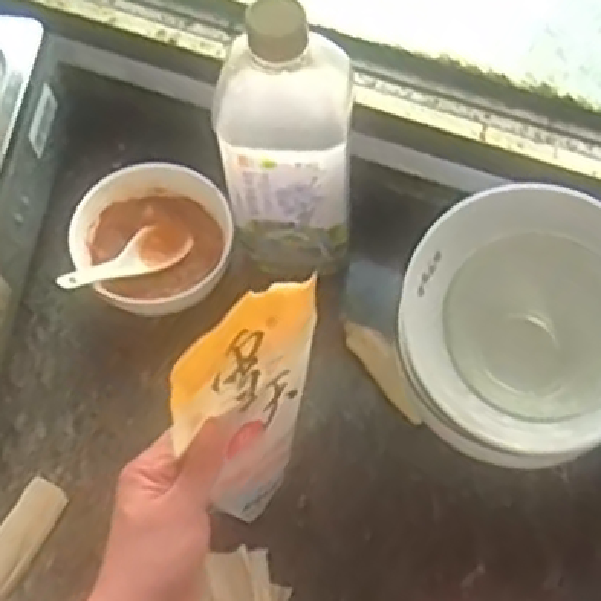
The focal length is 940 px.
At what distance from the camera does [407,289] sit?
594 mm

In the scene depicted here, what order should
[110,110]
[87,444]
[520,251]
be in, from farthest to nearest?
[110,110] → [87,444] → [520,251]

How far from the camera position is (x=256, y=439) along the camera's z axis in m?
0.569

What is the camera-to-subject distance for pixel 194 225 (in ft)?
2.364

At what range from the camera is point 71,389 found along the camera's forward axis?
0.693m

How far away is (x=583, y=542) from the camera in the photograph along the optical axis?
2.054 feet

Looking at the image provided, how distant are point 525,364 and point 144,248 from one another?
0.295 m

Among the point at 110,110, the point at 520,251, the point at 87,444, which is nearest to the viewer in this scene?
the point at 520,251

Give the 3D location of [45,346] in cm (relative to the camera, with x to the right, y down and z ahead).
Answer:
(-18.8, 3.4, 70.7)

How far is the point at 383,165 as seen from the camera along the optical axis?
70.7cm

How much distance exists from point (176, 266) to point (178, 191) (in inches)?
2.39

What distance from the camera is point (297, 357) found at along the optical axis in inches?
22.06

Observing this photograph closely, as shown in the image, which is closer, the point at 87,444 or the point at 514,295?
the point at 514,295

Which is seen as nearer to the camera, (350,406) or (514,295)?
(514,295)

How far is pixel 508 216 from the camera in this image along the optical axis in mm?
593

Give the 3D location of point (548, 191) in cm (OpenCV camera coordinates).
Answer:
(15.7, -6.9, 58.8)

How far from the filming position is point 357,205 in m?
0.725

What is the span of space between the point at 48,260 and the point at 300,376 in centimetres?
26.3

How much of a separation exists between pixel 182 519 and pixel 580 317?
0.287 meters

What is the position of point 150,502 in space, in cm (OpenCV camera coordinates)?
(-7.9, 10.7, 50.4)

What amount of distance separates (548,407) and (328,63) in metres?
0.252

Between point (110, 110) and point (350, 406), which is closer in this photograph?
point (350, 406)

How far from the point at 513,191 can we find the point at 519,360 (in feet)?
0.372
